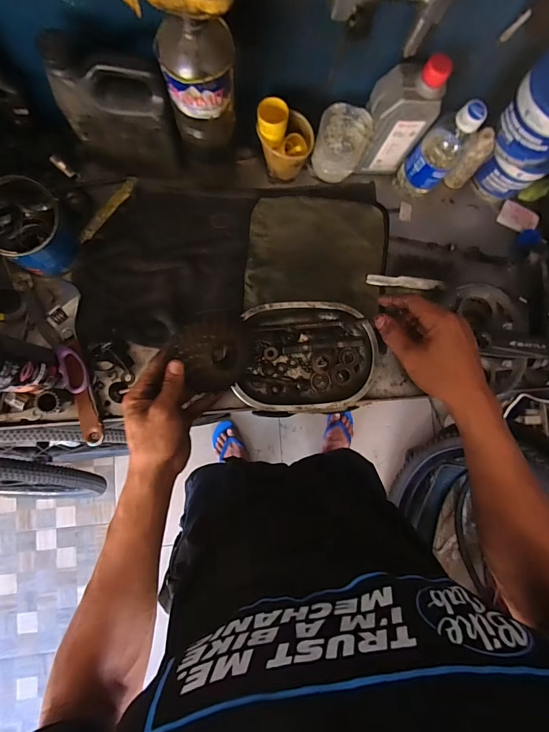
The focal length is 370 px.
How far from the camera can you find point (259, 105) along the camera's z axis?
1.607 feet

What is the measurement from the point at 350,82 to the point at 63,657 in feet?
2.366

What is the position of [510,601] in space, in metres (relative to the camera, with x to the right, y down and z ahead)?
(0.241, 0.240, 0.381)

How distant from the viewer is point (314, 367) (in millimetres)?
556

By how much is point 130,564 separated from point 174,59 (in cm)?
49.8

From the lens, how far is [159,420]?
387 millimetres

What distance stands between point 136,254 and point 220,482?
39.1 cm

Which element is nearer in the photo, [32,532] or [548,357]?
[548,357]

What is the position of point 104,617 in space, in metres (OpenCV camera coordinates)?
(-0.161, 0.239, 0.355)

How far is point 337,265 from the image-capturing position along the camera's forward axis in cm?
59.4

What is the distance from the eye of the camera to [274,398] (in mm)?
558

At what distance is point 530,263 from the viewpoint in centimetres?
59.6

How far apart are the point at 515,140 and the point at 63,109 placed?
0.583 meters

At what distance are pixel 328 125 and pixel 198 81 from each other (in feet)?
0.795

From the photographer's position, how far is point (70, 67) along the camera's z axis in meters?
0.394

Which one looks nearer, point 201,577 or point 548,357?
point 201,577

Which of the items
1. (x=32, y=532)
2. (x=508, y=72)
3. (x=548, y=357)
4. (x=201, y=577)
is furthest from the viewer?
(x=32, y=532)

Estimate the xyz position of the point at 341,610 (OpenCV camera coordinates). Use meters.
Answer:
(0.043, 0.157, 0.240)

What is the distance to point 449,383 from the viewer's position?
0.380 metres

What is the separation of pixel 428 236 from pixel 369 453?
38.18 inches

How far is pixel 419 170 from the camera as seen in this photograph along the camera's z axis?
558 mm

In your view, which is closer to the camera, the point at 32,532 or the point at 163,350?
the point at 163,350

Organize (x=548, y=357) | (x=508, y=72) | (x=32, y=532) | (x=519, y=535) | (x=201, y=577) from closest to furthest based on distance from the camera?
(x=519, y=535) < (x=201, y=577) < (x=508, y=72) < (x=548, y=357) < (x=32, y=532)
